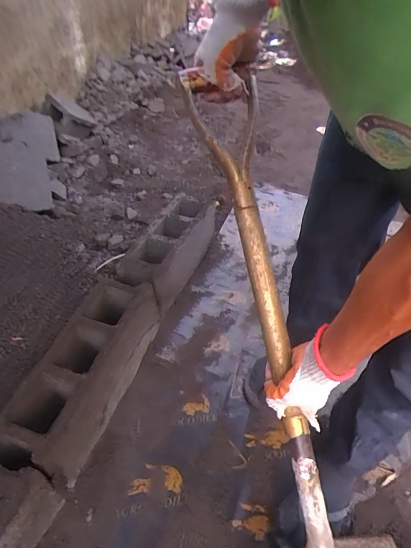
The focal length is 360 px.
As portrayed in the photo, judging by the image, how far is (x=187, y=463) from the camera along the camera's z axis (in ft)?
2.372

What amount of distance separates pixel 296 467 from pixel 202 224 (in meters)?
0.681

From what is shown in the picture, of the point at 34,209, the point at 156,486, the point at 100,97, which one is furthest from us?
the point at 100,97

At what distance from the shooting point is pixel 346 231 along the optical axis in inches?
21.41

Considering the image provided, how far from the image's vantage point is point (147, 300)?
79.1 centimetres

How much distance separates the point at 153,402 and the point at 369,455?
0.437m

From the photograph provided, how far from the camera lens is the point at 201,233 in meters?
1.058

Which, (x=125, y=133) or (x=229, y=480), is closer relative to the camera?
(x=229, y=480)

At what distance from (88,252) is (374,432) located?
2.969 ft

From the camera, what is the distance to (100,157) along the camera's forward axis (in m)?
1.570

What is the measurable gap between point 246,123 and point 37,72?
1118mm

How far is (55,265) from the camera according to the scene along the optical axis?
100.8 cm

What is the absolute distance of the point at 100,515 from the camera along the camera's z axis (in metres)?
0.644

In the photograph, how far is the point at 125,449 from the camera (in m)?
0.721

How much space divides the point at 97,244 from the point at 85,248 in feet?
0.154

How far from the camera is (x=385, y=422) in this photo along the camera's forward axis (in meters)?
0.564

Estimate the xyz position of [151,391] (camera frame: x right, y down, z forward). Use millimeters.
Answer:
(-122, 263, 803)

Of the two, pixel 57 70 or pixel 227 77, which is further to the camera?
pixel 57 70

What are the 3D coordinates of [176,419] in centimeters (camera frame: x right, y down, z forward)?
(-6.3, 31.6, 77.6)

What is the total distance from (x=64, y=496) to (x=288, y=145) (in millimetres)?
1837

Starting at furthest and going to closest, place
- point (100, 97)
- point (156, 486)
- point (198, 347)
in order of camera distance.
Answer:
point (100, 97) → point (198, 347) → point (156, 486)

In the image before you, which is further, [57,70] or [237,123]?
[237,123]

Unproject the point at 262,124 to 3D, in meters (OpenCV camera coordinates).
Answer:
(0.322, -0.846, 2.026)
